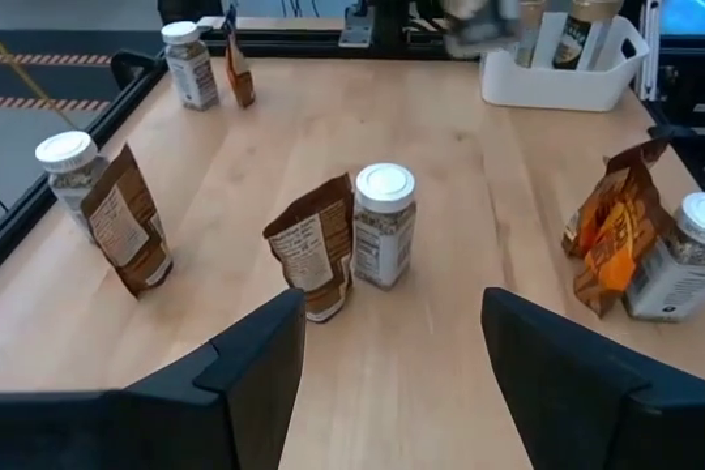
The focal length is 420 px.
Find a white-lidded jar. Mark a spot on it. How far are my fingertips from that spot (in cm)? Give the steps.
Where the fingertips would meet: at (391, 313), depth ≈ 11.0 cm
White-lidded jar: at (384, 183), depth ≈ 31.6 cm
Forward = object depth - fingertip depth = 31.6 - 11.0 = 20.6 cm
Right of the fingertips ≈ 1.4 cm
Down from the fingertips ≈ -6.1 cm
Total distance = sqrt(forward^2 + right^2 + down^2) = sqrt(20.6^2 + 1.4^2 + (-6.1)^2) = 21.5 cm
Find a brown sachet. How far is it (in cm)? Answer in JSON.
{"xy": [310, 233], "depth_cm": 30.3}
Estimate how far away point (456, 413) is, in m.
0.304
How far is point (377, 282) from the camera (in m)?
0.376
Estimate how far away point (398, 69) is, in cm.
66.7
